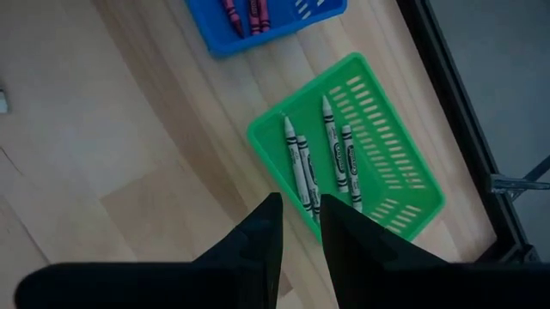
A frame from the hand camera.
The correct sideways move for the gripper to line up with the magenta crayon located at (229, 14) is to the left.
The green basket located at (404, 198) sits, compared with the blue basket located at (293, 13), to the right in the photo.
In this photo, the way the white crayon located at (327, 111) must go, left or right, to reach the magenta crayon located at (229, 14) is left.
